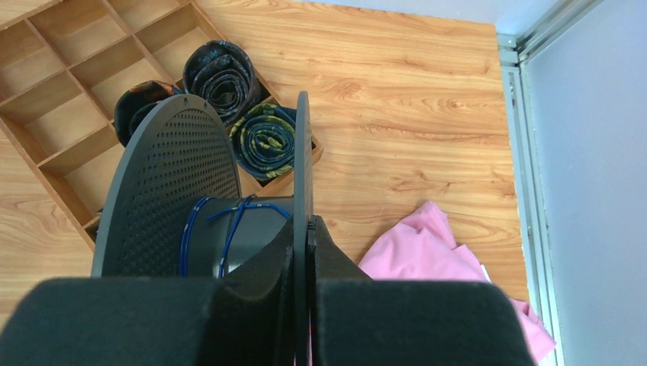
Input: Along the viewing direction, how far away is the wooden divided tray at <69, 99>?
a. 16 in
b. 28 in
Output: a
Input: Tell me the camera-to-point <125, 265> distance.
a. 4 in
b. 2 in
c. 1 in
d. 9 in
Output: a
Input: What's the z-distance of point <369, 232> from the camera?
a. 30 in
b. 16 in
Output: b
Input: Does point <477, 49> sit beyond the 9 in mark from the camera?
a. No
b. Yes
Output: b
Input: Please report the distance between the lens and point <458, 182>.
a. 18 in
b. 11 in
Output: a
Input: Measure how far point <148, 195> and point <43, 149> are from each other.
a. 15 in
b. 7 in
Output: a
